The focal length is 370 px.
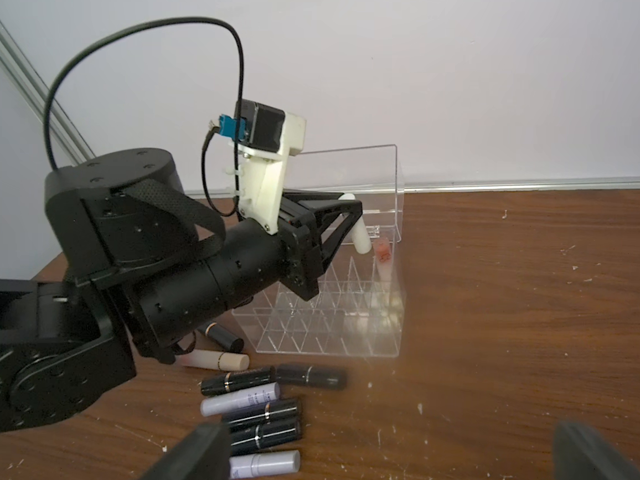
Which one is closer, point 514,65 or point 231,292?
point 231,292

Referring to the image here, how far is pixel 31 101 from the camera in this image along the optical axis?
0.77m

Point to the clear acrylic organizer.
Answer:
(344, 340)

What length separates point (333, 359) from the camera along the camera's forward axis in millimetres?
439

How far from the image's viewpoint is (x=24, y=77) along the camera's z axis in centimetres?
74.6

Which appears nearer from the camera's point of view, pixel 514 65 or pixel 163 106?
pixel 514 65

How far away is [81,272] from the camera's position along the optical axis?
25.2 cm

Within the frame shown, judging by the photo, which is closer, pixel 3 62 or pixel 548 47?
pixel 548 47

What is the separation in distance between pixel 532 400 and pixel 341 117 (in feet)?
1.50

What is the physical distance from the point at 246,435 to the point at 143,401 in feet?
0.52

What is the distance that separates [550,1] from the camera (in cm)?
41.1

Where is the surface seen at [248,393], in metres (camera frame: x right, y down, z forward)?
(-0.073, 0.154, 0.422)

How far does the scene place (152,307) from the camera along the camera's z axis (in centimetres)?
26.6

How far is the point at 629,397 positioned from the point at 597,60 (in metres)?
0.38

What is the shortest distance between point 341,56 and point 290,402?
0.44 metres

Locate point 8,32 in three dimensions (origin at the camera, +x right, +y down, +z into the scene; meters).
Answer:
(-0.531, -0.335, 0.722)

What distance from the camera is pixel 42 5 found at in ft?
2.20

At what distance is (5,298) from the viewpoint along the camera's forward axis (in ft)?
0.80
